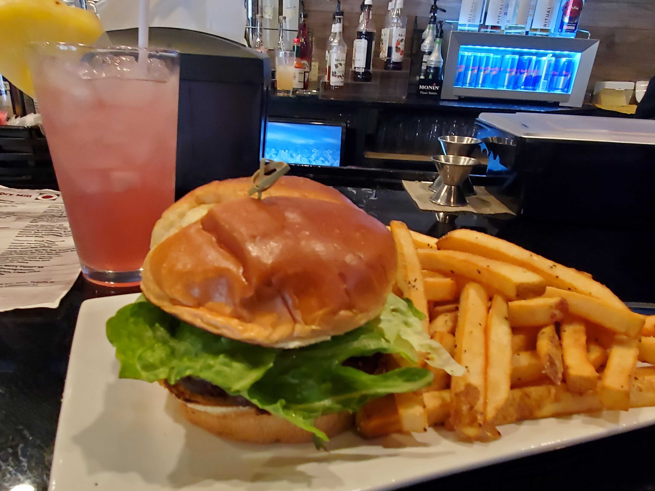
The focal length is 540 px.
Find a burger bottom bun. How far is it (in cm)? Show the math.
Position in the image: (253, 422)
Edge pixels: (168, 410), (349, 427)
Span in the image = sqrt((349 - 168)**2 + (427 - 410)**2) = 182 px
Physical span ~ 8.0 cm
Depth = focal length * physical span / span in the image = 540 * 8.0 / 182 = 23.7 cm
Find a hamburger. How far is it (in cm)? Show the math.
Position in the image: (273, 311)
Edge pixels: (143, 290), (460, 369)
Span in the image = sqrt((460 - 143)**2 + (369 - 290)**2) = 327 px
Physical span ~ 14.0 cm
Depth = focal length * physical span / span in the image = 540 * 14.0 / 327 = 23.1 cm
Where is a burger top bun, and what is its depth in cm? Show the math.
Position in the image: (275, 267)
Edge pixels: (143, 274), (395, 260)
Span in the image = sqrt((395 - 143)**2 + (274 - 260)**2) = 252 px
Physical span ~ 10.5 cm
Depth = focal length * physical span / span in the image = 540 * 10.5 / 252 = 22.5 cm
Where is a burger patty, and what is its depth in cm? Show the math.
Position in the image: (226, 399)
Edge pixels: (174, 395), (379, 364)
Span in the image = sqrt((379 - 174)**2 + (395 - 364)**2) = 207 px
Physical span ~ 8.9 cm
Depth = focal length * physical span / span in the image = 540 * 8.9 / 207 = 23.2 cm
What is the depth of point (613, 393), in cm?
24.7
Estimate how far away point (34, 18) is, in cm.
30.5
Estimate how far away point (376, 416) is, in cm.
23.9
